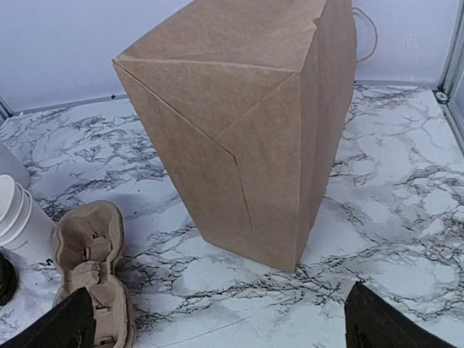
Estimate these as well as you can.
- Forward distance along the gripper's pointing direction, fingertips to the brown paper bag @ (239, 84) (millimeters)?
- Close to 81mm.
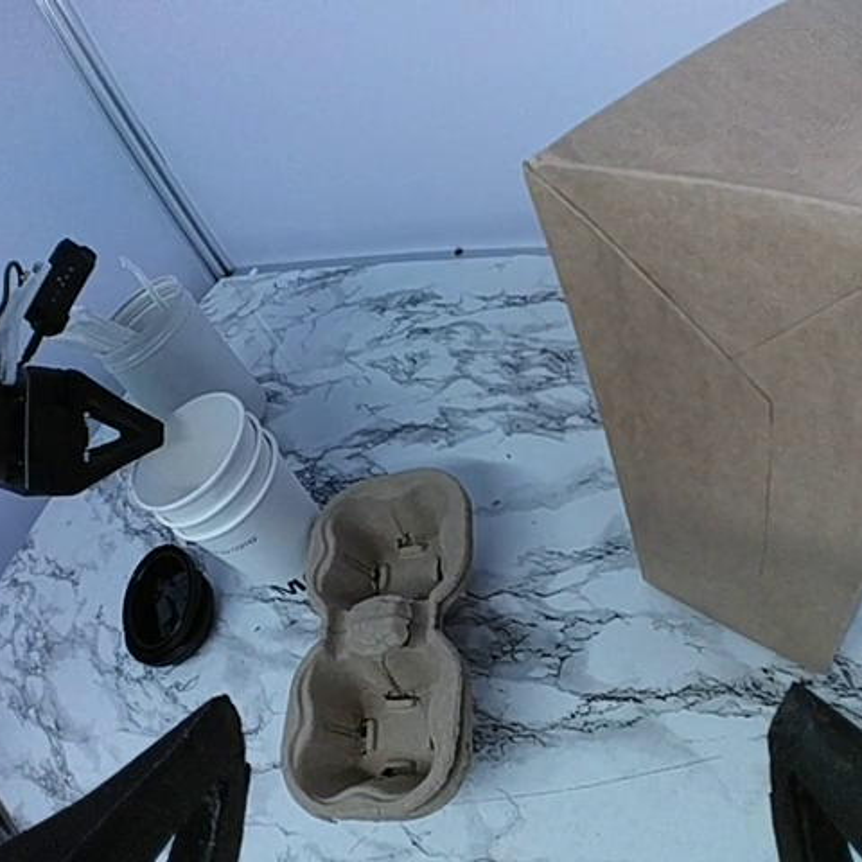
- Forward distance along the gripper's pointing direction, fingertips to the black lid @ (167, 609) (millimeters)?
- Close to 259mm.
